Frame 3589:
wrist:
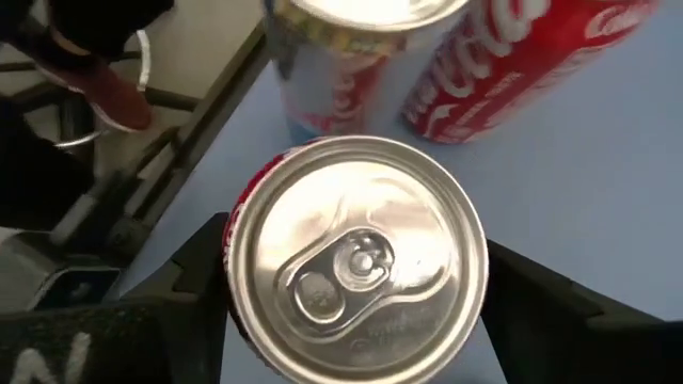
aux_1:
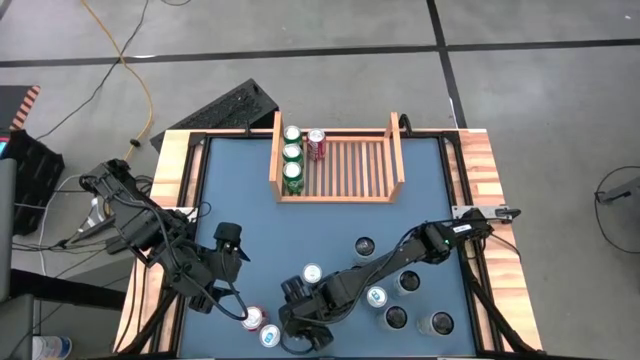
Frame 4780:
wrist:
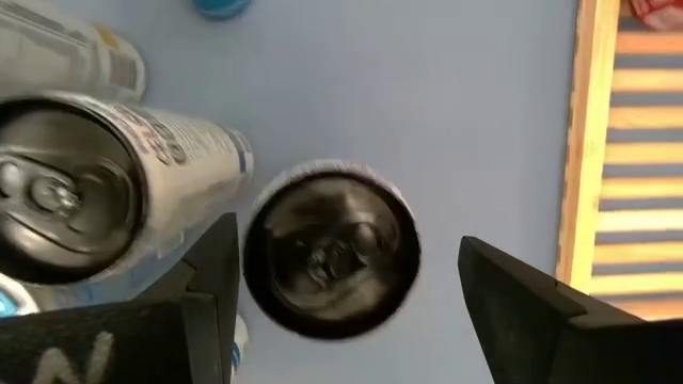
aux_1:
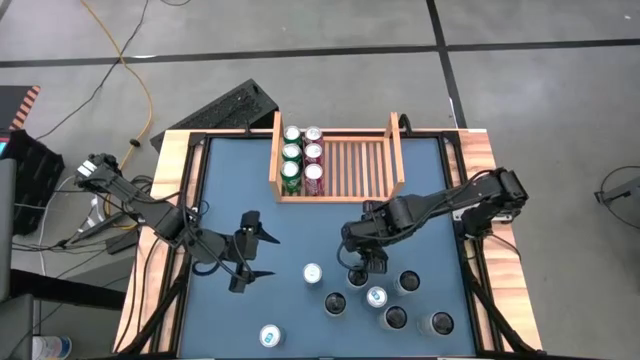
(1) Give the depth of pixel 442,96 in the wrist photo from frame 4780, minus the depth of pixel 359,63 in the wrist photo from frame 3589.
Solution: 0.164m
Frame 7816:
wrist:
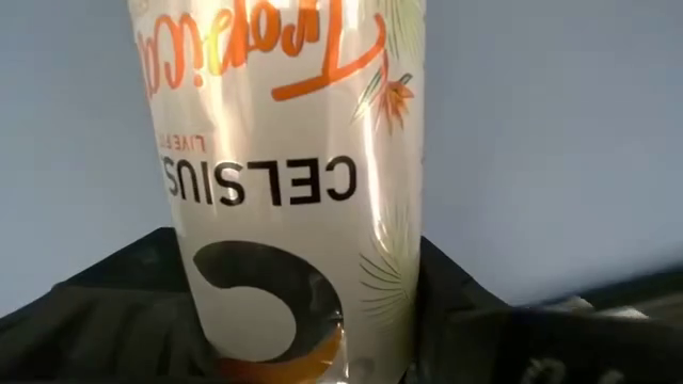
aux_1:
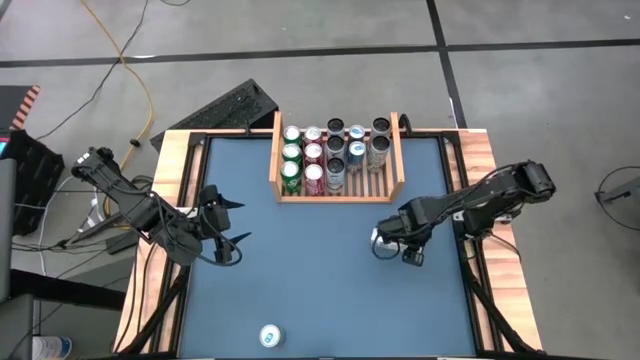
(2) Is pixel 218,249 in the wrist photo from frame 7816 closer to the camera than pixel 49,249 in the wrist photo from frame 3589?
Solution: yes
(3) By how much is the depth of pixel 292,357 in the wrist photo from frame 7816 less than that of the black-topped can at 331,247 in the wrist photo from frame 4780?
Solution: 0.023m
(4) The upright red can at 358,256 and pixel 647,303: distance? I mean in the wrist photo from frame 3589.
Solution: 0.219m
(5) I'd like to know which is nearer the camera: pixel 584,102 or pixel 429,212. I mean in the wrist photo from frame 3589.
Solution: pixel 429,212
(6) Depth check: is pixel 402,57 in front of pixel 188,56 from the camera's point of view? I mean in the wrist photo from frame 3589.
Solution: yes
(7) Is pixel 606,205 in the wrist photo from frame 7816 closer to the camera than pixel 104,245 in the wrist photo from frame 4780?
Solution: no
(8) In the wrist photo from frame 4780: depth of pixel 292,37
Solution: 0.236m
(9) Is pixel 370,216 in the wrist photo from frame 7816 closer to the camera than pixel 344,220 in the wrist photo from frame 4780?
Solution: yes
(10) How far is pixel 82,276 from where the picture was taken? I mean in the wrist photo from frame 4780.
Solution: 0.095m
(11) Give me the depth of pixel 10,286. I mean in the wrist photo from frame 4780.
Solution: 0.117m
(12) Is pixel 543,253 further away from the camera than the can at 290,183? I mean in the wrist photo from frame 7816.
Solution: yes
